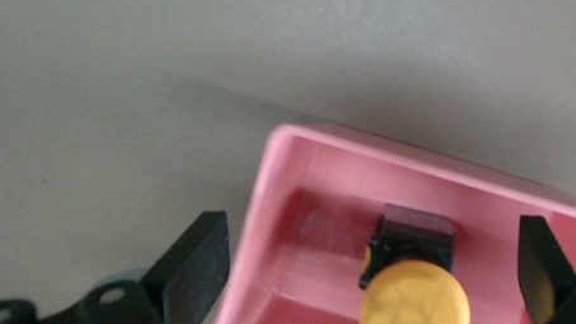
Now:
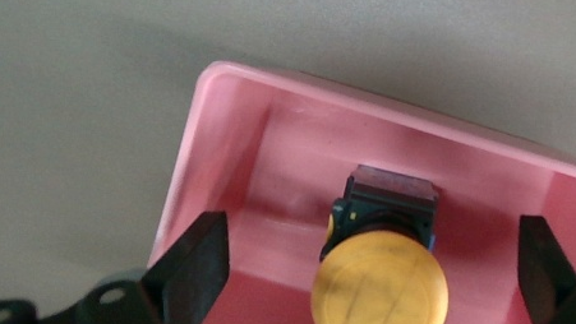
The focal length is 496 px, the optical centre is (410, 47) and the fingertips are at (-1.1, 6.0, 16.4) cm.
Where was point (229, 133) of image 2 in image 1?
[283, 181]
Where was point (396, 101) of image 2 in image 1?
[419, 149]
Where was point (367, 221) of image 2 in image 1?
[399, 252]
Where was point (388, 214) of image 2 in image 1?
[417, 247]
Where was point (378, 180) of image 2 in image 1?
[405, 217]
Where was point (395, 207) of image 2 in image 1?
[421, 240]
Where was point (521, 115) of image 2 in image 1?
[524, 154]
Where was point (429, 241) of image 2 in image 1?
[451, 267]
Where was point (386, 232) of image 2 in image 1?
[417, 261]
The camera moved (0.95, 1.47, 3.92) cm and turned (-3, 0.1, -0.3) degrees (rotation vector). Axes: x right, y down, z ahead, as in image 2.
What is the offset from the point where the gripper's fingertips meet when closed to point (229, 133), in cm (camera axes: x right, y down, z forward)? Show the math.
Match in image 1: (283, 181)
Lens distortion: small
Without the rotation = (283, 181) rotated by (3, -0.1, 0.3) degrees = (283, 153)
Parallax in x = 283 − 229 = 54 px
Pixels from centre = 283 − 410 = -127 px
Depth = (focal length × move right − pixels from centre × move ahead) / parallax = (496 × 0.95 − (-127) × 3.92) / 54 = (471.2 − (-497.84)) / 54 = 969.04 / 54 = 17.9 cm
Right of the camera = (x − centre x) × depth / focal length = (229 − 410) × 17.9 / 496 = -6.5 cm
Down from the camera = (y − centre y) × depth / focal length = (133 − 47) × 17.9 / 496 = 3.1 cm
From the fingertips = (right, down, depth) − fingertips = (-6.5, 3.1, 17.9) − (-1.1, 6.0, 16.4) = (-5.4, -2.9, 1.5) cm
Between the fingers? no
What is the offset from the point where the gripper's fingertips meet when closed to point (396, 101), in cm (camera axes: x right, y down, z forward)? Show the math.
Match in image 1: (419, 149)
Lens distortion: small
Without the rotation = (419, 149) rotated by (3, -0.1, 0.3) degrees = (418, 122)
Parallax in x = 418 − 396 = 22 px
Pixels from centre = 418 − 410 = 8 px
Depth = (focal length × move right − pixels from centre × move ahead) / parallax = (496 × 0.95 − 8 × 3.92) / 22 = (471.2 − 31.36) / 22 = 439.84 / 22 = 20.0 cm
Right of the camera = (x − centre x) × depth / focal length = (396 − 410) × 20.0 / 496 = -0.6 cm
Down from the camera = (y − centre y) × depth / focal length = (101 − 47) × 20.0 / 496 = 2.2 cm
From the fingertips = (right, down, depth) − fingertips = (-0.6, 2.2, 20.0) − (-1.1, 6.0, 16.4) = (0.5, -3.8, 3.6) cm
Between the fingers? no
